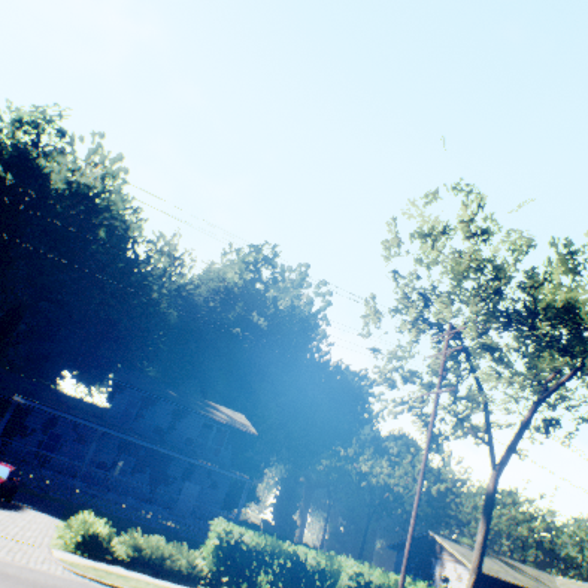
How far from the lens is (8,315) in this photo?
158 ft

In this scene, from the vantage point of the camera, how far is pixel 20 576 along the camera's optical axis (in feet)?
33.2

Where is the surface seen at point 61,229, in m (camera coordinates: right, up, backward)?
(-23.23, 6.24, -48.89)

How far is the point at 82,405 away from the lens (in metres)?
36.1

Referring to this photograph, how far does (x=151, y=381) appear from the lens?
3921cm

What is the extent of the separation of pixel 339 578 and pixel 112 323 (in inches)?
1361

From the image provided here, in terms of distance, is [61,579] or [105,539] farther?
[105,539]

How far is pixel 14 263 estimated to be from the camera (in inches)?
1692

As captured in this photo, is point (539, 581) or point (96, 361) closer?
point (539, 581)

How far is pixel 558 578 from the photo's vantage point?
4467cm

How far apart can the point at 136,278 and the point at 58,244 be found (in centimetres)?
891

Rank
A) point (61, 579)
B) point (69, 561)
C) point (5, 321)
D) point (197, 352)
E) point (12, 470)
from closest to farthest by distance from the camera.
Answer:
point (61, 579), point (69, 561), point (12, 470), point (5, 321), point (197, 352)

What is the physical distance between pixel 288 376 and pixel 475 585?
41.1 m

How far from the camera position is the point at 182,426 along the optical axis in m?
35.4

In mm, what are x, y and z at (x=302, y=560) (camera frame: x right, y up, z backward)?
(319, -9976, -17101)

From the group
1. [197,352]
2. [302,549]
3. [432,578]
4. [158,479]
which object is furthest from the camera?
[197,352]

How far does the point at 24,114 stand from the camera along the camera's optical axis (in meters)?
49.9

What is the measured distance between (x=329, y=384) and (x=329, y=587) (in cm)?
4283

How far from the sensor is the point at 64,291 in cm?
4939

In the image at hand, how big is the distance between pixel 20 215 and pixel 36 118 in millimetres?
12630

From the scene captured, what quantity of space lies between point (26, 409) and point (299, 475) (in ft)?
175

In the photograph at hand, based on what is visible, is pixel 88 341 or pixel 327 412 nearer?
pixel 88 341

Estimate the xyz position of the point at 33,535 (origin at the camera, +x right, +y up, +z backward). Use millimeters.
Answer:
(-8974, -8389, -16084)
